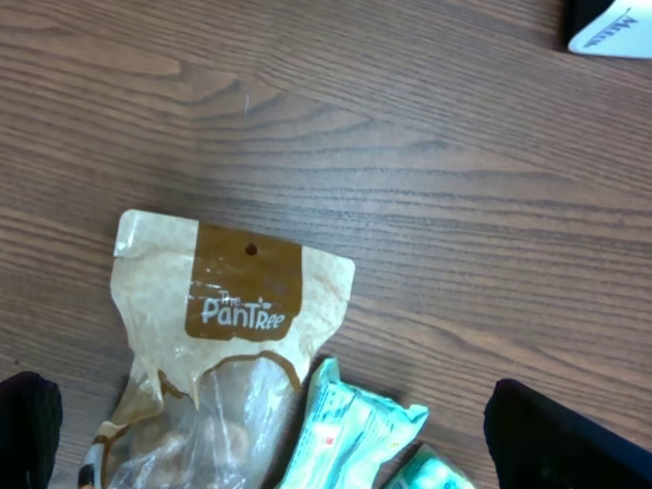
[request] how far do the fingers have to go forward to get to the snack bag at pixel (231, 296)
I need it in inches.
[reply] 5.6 inches
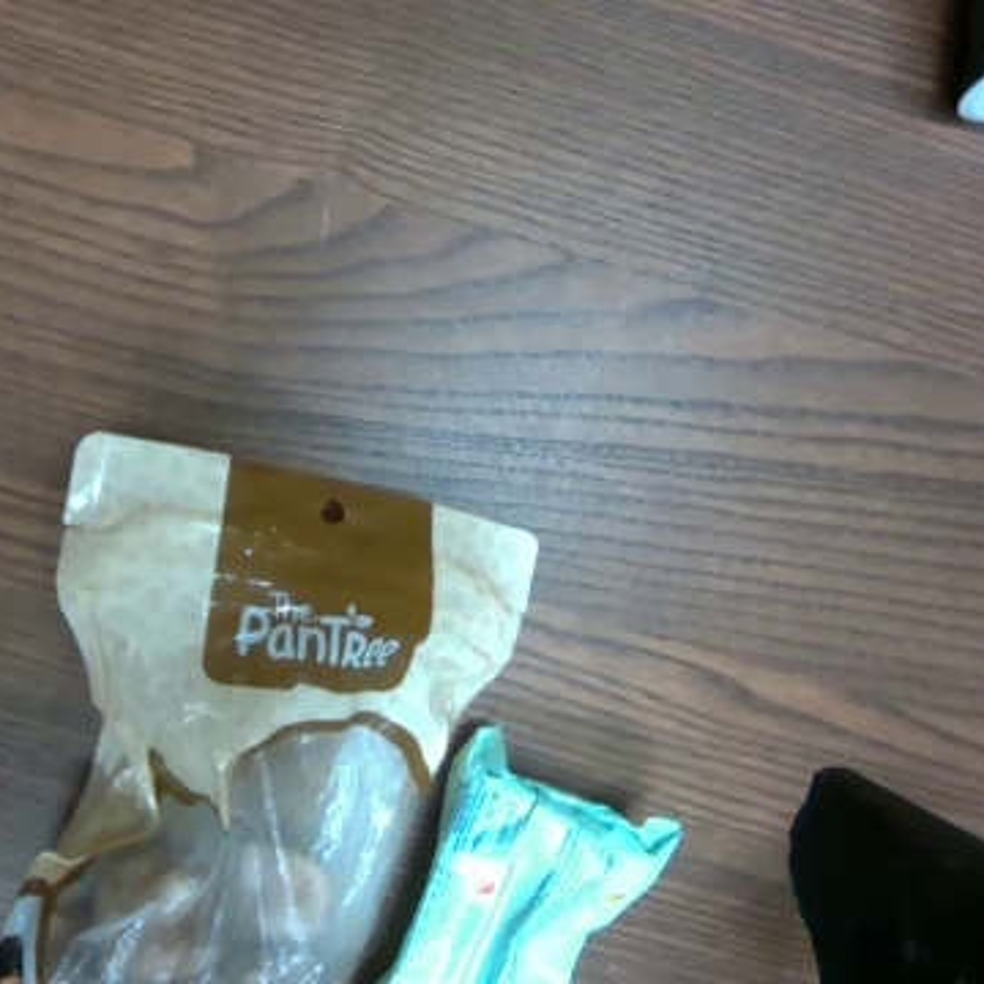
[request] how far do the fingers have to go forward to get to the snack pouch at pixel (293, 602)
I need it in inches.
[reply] 5.6 inches
